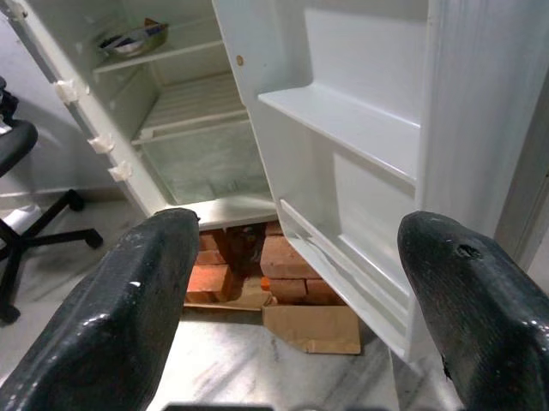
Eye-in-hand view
**Of the two, pixel (462,380) and pixel (280,66), which is closest to the camera?**
Closer: pixel (462,380)

**depth of pixel (522,92)**
23.0 centimetres.

**what is distance between pixel (462,380) and pixel (280,66)**
About 46.7 centimetres, straight-line.

